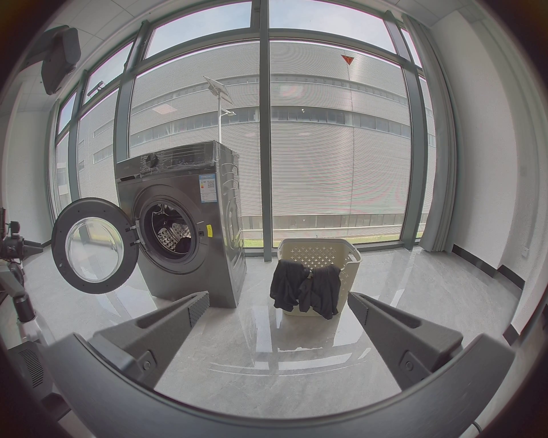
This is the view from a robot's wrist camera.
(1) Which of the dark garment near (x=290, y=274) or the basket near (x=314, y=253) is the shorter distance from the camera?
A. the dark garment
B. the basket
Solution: A
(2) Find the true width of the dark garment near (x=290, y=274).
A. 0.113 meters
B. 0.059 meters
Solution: A
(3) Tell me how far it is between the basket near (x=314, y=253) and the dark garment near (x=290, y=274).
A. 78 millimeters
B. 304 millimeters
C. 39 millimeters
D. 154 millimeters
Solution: B
